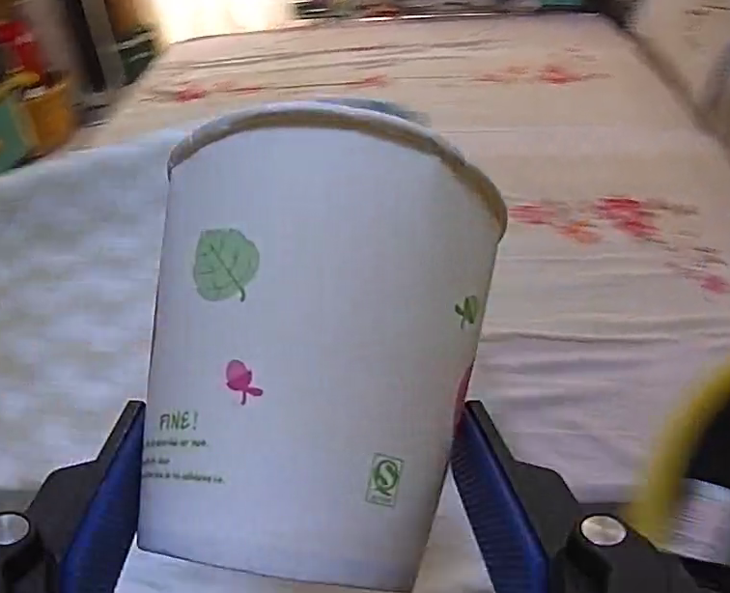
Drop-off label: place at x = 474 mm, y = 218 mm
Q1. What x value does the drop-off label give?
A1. The label gives an x value of 474 mm.

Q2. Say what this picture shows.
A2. A white printed paper cup is held between two blue and black gripper fingers above a cloth-covered surface with a floral pattern.

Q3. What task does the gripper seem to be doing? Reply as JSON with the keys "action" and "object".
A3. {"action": "gripping", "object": "paper cup"}

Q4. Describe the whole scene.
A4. A gripper with blue and black fingers holds a white paper cup decorated with green and pink leaf-like prints. Behind it is a broad surface covered in pale cloth with red and pink floral patterns. A blurry yellow-edged dark object is at the lower right, and some colourful items are at the upper left.

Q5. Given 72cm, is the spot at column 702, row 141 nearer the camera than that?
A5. no

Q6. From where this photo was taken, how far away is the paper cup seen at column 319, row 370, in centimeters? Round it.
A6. 9cm

